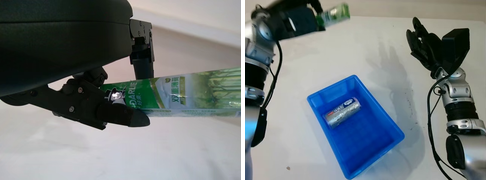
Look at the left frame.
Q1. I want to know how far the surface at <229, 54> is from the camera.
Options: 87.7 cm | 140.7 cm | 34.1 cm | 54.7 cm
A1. 54.7 cm

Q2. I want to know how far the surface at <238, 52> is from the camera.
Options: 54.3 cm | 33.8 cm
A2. 54.3 cm

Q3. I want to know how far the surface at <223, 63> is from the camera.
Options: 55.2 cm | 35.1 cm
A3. 55.2 cm

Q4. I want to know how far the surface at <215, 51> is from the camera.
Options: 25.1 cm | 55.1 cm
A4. 55.1 cm

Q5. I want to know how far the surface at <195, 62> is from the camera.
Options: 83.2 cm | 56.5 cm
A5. 56.5 cm

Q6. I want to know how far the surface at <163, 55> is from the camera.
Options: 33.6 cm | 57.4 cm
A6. 57.4 cm

